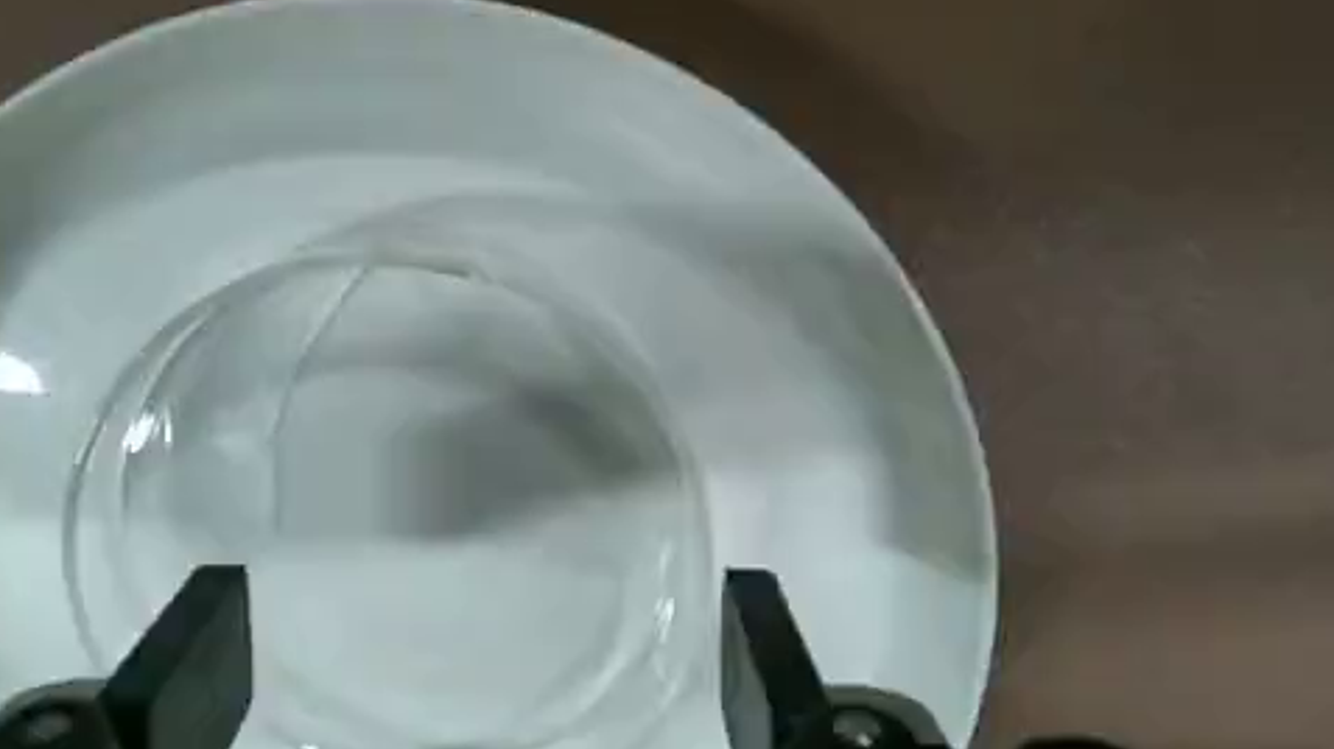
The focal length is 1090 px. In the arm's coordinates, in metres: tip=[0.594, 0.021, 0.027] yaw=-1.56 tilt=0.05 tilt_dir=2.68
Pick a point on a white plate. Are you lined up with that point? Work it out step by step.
White plate: at (241, 129)
Going straight down, the gripper lands at: (503, 535)
Offset right in the image ≈ -0.039 m
Offset up in the image ≈ 0.067 m
Image right, in the arm's axes = (cos(yaw), sin(yaw)) = (cos(-1.56), sin(-1.56)) = (0.011, -1.000)
Image up, in the arm's axes = (-sin(yaw), cos(yaw)) = (1.000, 0.011)
Move = offset right · image right + offset up · image up = -0.039 · (0.011, -1.000) + 0.067 · (1.000, 0.011) = (0.067, 0.040) m
Target = tip + move = (0.594, 0.021) + (0.067, 0.040) = (0.661, 0.061) m
Distance to move = √(0.067² + 0.040²) = 0.078 m
Lined up (within 0.02 m)? 0.078 ≥ 0.02, so no
